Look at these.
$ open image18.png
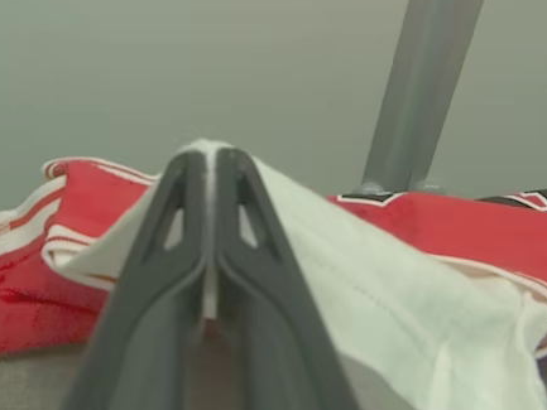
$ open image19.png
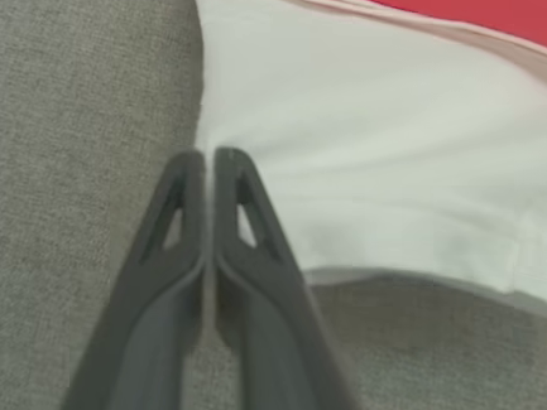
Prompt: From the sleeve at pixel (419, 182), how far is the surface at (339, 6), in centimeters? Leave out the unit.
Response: 7.0

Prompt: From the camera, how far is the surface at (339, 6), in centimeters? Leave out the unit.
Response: 19.8

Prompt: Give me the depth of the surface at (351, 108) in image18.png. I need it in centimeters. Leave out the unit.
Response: 58.7

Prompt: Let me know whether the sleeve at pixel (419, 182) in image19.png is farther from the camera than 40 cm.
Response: no

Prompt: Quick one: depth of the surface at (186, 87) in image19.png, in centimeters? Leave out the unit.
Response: 20.0

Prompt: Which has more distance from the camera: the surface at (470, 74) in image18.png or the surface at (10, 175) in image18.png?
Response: surface at (470, 74) in image18.png

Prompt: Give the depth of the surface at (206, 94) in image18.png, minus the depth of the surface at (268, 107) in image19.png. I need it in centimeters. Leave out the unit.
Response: 37.0

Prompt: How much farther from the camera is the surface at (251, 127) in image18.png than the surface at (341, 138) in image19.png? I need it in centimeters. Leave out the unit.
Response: 39.8

